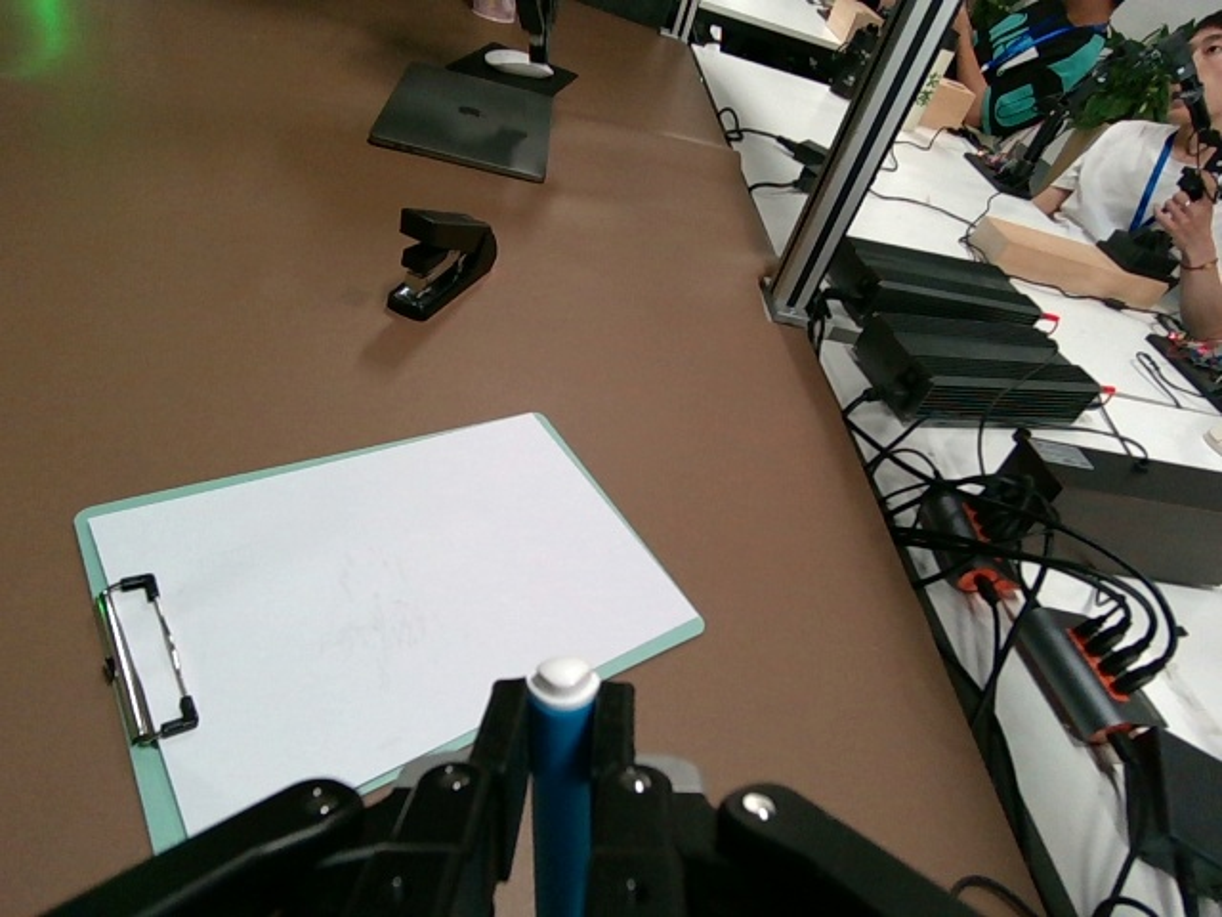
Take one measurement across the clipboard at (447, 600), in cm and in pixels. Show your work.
Actual size ~ 29.8 cm
Edges: (142, 675), (649, 552)
Apparent size = sqrt((649 - 142)**2 + (675 - 552)**2) = 522 px
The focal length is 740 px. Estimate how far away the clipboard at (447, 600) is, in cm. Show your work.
Depth = focal length * actual size / apparent size = 740 * 29.8 / 522 = 42.2 cm
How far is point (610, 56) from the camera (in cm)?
144.5
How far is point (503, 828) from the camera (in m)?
0.127
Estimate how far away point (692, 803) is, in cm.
12.1
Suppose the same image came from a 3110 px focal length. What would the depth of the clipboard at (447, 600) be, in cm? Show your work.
Depth = focal length * actual size / apparent size = 3110 * 29.8 / 522 = 177.5 cm
